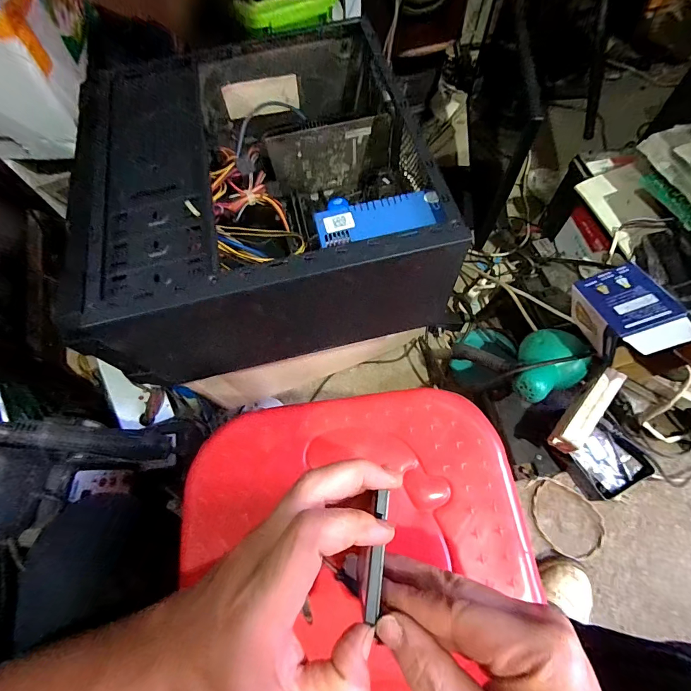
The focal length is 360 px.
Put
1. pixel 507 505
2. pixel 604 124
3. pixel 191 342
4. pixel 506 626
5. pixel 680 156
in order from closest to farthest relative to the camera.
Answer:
pixel 506 626 < pixel 507 505 < pixel 191 342 < pixel 680 156 < pixel 604 124

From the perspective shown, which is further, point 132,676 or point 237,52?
point 237,52

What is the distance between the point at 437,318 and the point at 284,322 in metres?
0.195

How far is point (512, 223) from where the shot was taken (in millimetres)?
932

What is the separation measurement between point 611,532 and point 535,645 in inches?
26.42

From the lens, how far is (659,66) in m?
0.980

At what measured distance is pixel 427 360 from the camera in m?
0.808

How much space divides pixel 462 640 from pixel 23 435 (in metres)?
0.505

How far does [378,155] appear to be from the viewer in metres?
0.527

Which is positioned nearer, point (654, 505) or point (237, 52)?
point (237, 52)

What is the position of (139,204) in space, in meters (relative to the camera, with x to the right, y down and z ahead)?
(-0.218, -0.149, 0.385)

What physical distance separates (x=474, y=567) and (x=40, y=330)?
77.5 cm

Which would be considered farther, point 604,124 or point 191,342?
point 604,124

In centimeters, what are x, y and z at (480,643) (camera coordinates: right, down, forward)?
(6.0, 13.4, 16.3)

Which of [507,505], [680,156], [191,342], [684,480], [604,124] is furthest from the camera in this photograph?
[604,124]

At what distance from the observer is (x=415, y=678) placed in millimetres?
165

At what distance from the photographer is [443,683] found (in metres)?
0.160

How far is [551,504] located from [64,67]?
3.735 ft

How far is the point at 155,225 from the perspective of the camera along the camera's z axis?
37.3cm

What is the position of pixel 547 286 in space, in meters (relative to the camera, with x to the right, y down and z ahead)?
(0.379, -0.111, 0.685)

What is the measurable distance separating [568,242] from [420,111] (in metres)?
0.535

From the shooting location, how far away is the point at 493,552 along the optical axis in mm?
277

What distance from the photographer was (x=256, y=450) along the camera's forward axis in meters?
0.313
